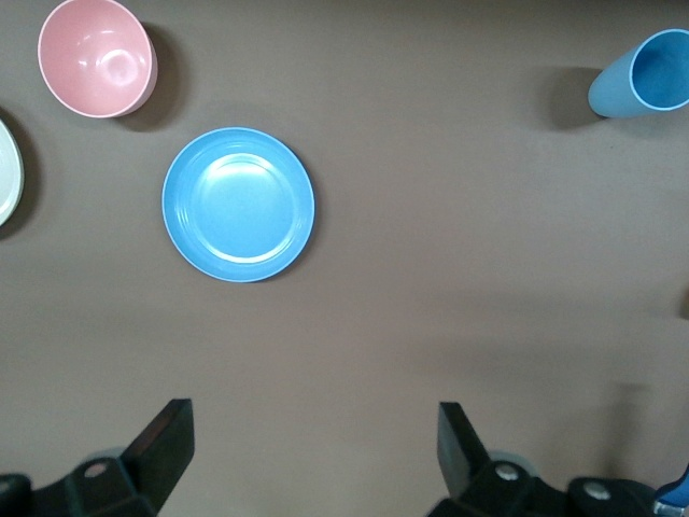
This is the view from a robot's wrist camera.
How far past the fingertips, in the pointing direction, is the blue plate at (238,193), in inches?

15.7 inches.

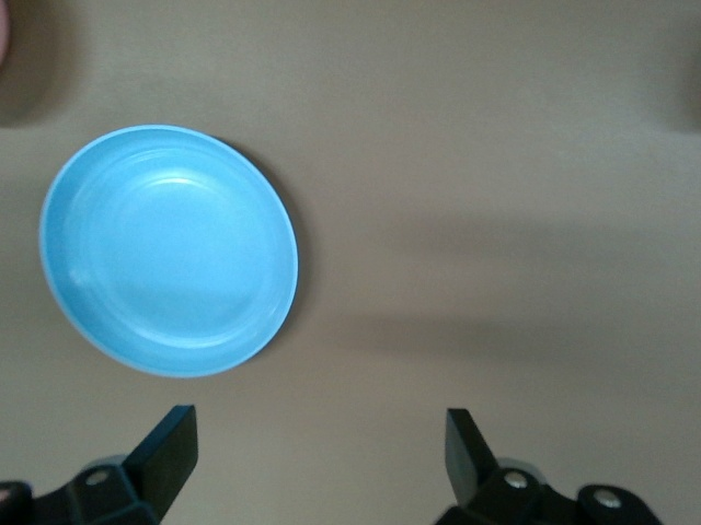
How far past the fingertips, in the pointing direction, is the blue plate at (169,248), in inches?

7.2 inches.

